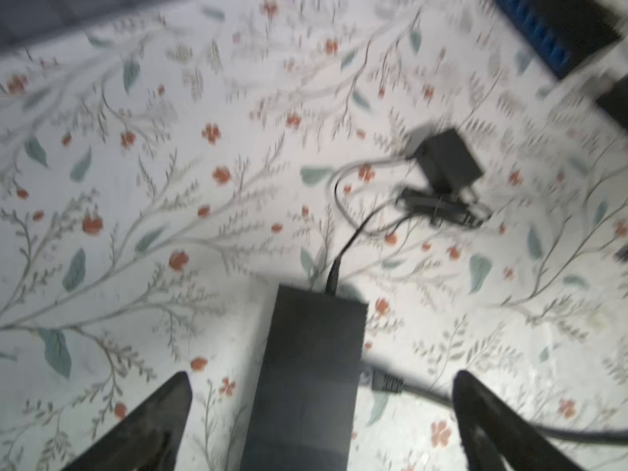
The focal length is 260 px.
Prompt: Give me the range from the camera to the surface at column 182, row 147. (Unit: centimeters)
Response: 23.5

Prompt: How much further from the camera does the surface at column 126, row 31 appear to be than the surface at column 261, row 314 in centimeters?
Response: 5.3

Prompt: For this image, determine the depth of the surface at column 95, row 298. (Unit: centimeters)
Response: 20.4

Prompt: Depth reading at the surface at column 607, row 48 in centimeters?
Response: 25.7

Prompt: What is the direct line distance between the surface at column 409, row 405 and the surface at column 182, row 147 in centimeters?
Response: 27.0

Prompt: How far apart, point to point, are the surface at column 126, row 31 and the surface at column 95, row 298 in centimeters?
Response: 23.5

